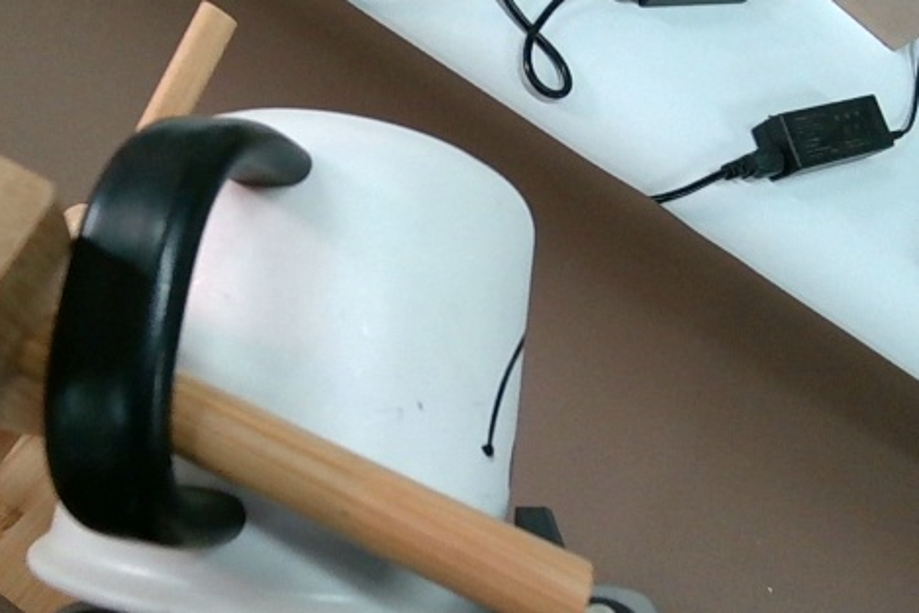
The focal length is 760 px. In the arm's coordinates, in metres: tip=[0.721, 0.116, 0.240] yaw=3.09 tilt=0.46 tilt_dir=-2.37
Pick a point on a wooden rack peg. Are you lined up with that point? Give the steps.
Wooden rack peg: at (373, 508)
Going straight down, the gripper lands at: (370, 545)
Offset right in the image ≈ -0.021 m
Offset up in the image ≈ 0.014 m
Image right, in the arm's axes = (cos(yaw), sin(yaw)) = (cos(3.09), sin(3.09)) = (-0.999, 0.052)
Image up, in the arm's axes = (-sin(yaw), cos(yaw)) = (-0.052, -0.999)
Move = offset right × image right + offset up × image up = -0.021 × (-0.999, 0.052) + 0.014 × (-0.052, -0.999) = (0.020, -0.015) m
Goal = tip + move = (0.721, 0.116) + (0.020, -0.015) = (0.741, 0.101) m
Distance to move = √(0.020² + (-0.015)²) = 0.025 m
Lined up (within 0.02 m)? 0.025 ≥ 0.02, so no
